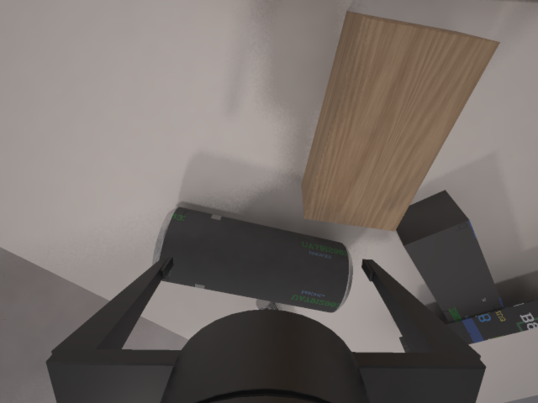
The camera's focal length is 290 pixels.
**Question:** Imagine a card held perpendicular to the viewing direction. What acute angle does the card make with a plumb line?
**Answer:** 54°

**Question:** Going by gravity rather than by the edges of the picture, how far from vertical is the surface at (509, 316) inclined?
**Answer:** 28°

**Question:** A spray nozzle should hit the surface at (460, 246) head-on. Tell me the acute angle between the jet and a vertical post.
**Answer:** 0°

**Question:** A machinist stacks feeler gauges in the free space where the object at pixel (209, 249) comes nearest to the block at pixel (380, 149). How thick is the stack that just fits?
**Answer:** 3.0 centimeters

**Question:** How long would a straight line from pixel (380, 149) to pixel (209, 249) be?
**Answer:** 11.7 centimeters

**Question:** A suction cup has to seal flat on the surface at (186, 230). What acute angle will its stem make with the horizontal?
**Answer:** 20°

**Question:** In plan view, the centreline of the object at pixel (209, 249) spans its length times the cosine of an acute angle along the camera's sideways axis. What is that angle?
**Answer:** 14°

